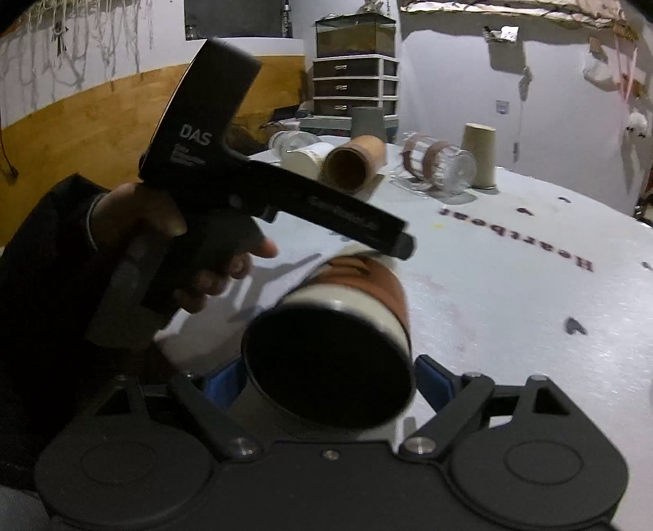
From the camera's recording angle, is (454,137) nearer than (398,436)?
No

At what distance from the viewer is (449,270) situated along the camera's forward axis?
0.887 ft

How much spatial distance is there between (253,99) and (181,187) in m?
1.34

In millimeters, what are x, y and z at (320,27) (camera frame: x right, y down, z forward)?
(-54, -1117, 971)

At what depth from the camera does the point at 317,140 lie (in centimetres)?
49.2

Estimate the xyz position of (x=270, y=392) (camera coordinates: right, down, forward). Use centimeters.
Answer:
(-2.7, 4.6, 12.2)

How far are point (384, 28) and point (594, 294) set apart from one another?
125.2 cm

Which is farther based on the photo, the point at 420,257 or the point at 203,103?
the point at 420,257

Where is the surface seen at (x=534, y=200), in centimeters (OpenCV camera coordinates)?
(34.1, -14.1, 41.8)

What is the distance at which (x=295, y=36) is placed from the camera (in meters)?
1.22

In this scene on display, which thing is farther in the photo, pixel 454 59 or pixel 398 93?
pixel 398 93

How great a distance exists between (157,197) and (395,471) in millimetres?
158

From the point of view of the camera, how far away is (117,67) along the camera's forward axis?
0.66 metres

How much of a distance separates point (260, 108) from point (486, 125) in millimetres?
1009

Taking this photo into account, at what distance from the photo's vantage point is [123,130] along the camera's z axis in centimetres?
80.5

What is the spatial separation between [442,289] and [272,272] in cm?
15.3

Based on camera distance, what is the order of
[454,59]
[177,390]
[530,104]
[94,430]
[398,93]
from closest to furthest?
1. [94,430]
2. [177,390]
3. [530,104]
4. [454,59]
5. [398,93]

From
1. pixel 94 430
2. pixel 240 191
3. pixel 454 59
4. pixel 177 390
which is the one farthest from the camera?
pixel 454 59

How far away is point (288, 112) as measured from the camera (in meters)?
1.32

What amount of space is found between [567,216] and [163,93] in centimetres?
129.6

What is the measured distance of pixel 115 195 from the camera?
0.445 feet

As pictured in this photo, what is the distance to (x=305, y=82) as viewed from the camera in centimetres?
136.6

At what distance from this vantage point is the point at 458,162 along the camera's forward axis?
385 millimetres
